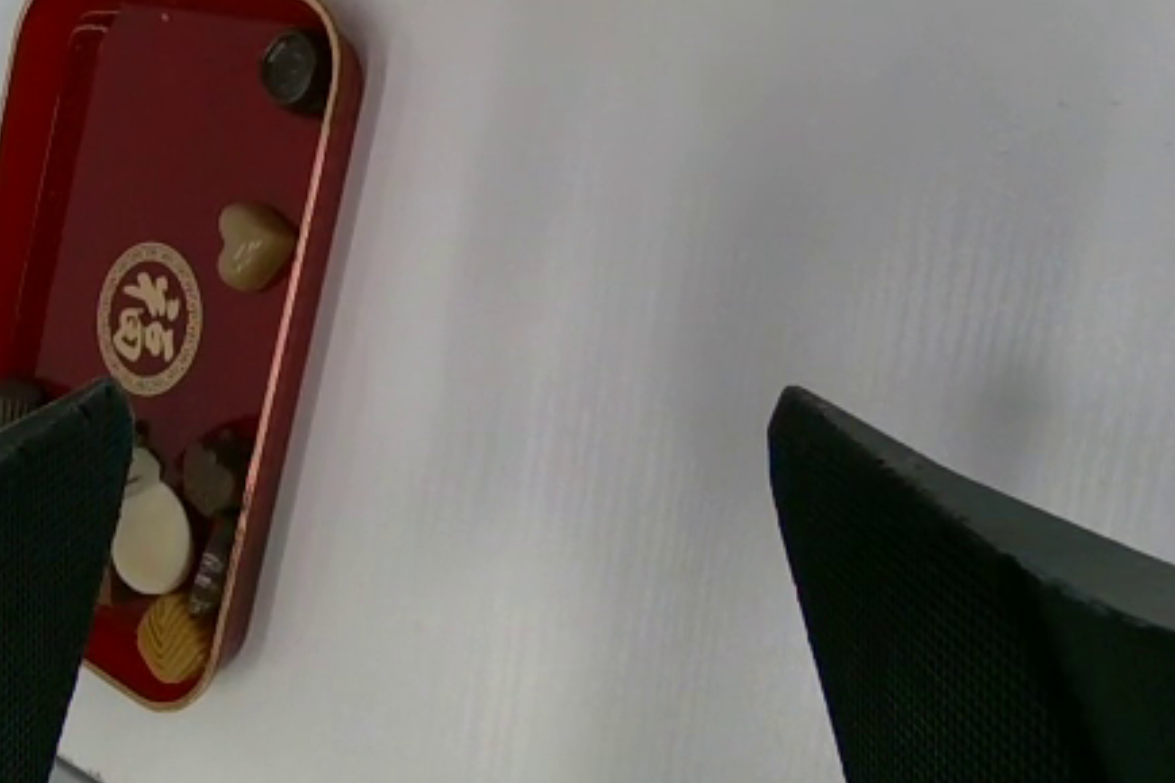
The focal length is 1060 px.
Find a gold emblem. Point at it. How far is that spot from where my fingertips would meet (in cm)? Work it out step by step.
Where the fingertips would meet: pixel (446, 407), depth: about 14.9 cm
Gold emblem: pixel (152, 306), depth: about 38.1 cm
Ahead = object depth - fingertip depth = 38.1 - 14.9 = 23.2 cm
Right of the fingertips: about -11.0 cm
Down from the fingertips: about -0.8 cm
Straight-line distance = sqrt(ahead^2 + right^2 + down^2) = sqrt(23.2^2 + (-11.0)^2 + (-0.8)^2) = 25.7 cm
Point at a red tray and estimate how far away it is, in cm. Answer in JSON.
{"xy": [141, 125], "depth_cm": 39.0}
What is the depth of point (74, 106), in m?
0.412
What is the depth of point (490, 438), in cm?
30.4
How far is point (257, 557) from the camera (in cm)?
34.2
